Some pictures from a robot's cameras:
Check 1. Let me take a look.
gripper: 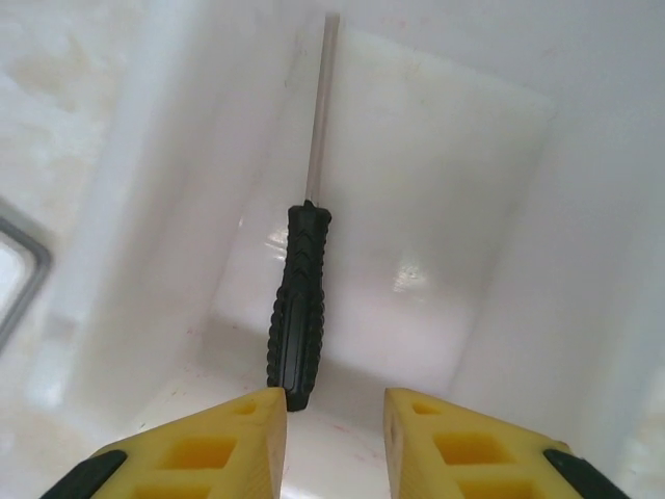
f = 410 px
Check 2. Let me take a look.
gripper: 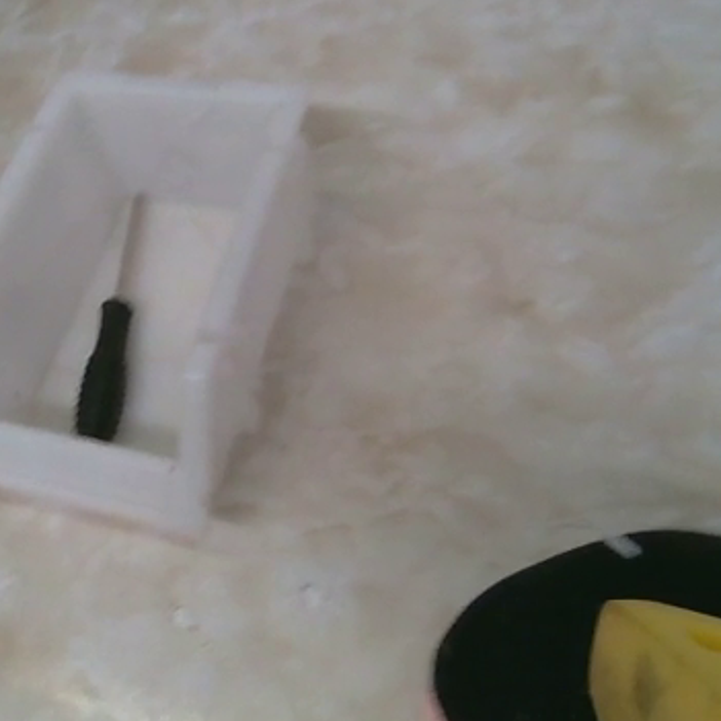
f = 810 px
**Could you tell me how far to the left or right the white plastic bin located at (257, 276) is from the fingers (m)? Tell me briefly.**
That's 0.007 m to the left.

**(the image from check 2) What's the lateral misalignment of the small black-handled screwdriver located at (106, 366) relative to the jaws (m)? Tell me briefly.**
Roughly 0.075 m to the left.

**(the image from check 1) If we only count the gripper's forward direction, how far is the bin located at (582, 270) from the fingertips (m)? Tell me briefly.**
Approx. 0.068 m.

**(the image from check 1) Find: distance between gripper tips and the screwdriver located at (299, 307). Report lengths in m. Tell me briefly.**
Around 0.057 m to the screwdriver located at (299, 307).

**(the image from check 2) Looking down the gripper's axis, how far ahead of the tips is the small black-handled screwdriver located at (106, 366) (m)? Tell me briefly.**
That'd be 0.250 m.

